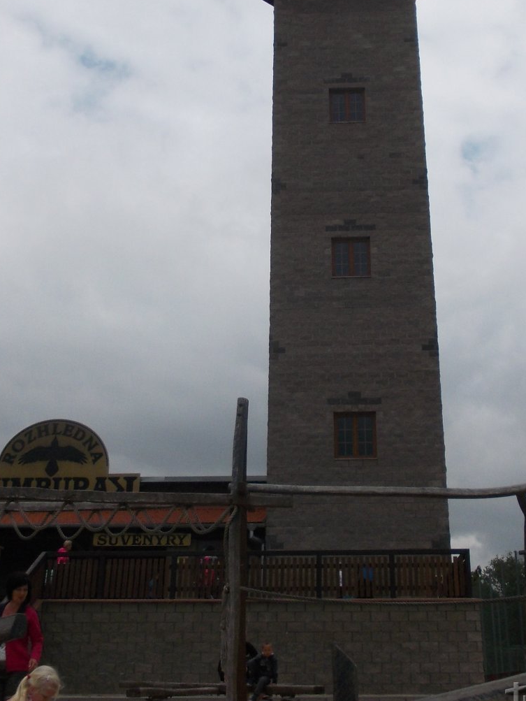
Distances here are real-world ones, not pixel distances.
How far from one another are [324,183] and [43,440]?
932 centimetres

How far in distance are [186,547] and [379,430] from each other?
5439 mm

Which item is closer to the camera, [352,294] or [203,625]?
[203,625]

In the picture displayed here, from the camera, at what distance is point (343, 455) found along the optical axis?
1995 cm

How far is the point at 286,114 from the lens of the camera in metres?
22.4

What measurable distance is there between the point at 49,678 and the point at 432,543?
1448 cm

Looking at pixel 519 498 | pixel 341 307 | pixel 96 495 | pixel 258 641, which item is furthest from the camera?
pixel 341 307

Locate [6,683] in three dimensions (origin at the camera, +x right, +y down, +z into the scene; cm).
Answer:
(-209, 270, 738)

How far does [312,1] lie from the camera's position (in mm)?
23483

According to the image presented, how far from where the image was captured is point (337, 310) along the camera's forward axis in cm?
2088

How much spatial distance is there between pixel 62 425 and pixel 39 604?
443cm

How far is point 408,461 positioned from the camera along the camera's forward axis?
19695mm

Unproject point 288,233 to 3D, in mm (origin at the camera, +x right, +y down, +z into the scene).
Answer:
(643, -2984, 21540)

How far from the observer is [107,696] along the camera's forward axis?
16.1 metres

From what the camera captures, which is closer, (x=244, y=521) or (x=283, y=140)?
(x=244, y=521)

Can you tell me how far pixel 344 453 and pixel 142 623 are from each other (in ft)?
19.6

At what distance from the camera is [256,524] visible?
20213 millimetres

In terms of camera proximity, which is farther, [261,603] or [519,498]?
[261,603]

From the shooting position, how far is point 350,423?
797 inches

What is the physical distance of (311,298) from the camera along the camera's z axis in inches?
828

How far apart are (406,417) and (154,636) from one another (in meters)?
7.42

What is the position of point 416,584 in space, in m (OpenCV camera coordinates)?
(2.88, 4.34, 16.33)

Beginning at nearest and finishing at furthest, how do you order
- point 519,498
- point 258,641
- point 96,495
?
point 96,495 → point 519,498 → point 258,641
